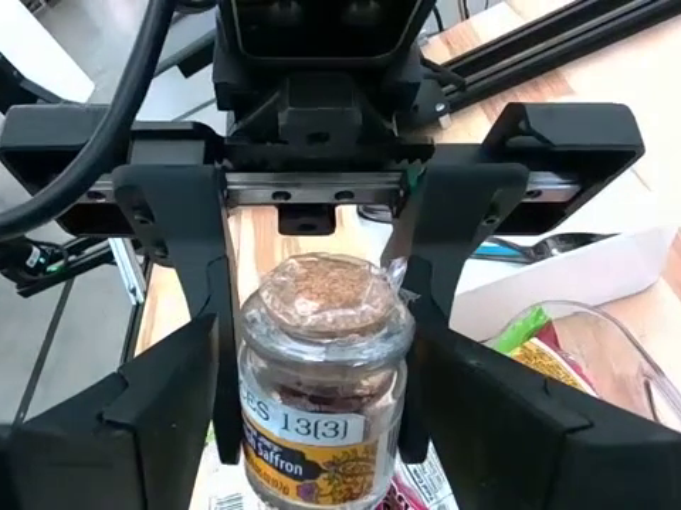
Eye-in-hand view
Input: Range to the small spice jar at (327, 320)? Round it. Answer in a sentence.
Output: I'd estimate 9 cm.
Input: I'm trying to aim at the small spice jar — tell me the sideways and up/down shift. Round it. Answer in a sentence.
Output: I'd say 0 cm right and 1 cm up.
